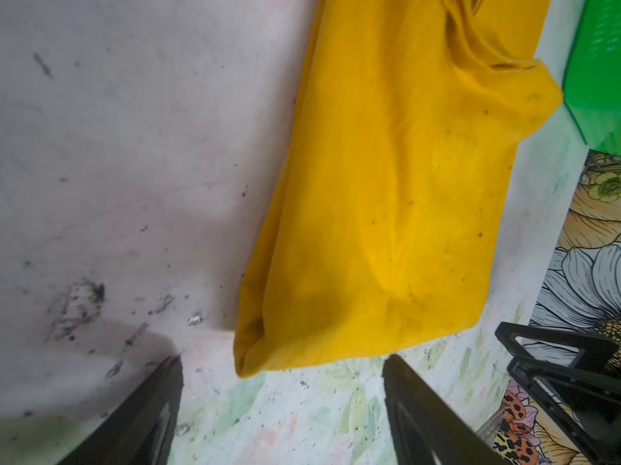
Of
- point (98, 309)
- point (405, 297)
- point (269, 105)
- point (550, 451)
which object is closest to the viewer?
point (98, 309)

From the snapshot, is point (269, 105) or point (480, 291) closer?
point (269, 105)

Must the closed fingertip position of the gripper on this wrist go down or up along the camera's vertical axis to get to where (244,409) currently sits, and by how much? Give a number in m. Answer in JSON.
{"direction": "down", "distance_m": 0.031}

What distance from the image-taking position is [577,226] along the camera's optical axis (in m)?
0.616

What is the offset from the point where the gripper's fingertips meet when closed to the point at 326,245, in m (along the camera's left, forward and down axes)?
(-0.016, 0.007, -0.043)

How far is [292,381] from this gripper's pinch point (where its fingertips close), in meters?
0.053

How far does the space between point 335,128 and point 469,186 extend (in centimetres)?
12.5

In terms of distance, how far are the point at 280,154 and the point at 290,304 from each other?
5.4 cm

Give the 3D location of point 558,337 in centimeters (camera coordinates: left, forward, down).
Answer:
(-21.4, 25.5, 8.5)

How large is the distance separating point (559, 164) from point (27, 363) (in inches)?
22.98

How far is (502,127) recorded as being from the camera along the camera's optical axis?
16.9 centimetres

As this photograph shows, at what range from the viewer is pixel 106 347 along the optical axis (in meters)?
0.078

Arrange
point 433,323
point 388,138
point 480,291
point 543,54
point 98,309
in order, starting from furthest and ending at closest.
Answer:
point 543,54
point 480,291
point 433,323
point 388,138
point 98,309

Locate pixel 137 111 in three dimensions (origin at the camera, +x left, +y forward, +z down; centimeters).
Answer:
(5.0, 6.9, -3.3)

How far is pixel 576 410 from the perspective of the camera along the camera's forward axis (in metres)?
0.255

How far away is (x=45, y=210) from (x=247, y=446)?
0.435 ft

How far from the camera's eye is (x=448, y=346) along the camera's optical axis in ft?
0.959

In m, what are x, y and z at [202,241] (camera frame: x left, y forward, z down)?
(0.039, 0.091, 0.003)

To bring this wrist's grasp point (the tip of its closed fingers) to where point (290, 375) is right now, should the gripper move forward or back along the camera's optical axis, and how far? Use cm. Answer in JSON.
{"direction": "forward", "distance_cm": 4.5}

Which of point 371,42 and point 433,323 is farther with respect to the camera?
point 433,323

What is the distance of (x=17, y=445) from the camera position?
0.069 metres

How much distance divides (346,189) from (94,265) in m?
0.087

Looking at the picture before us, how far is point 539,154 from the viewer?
0.342 m

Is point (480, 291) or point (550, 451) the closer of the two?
point (480, 291)

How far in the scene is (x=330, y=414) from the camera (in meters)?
0.175

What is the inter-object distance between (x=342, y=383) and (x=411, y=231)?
0.103 meters

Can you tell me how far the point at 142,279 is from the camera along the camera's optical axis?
0.080 metres
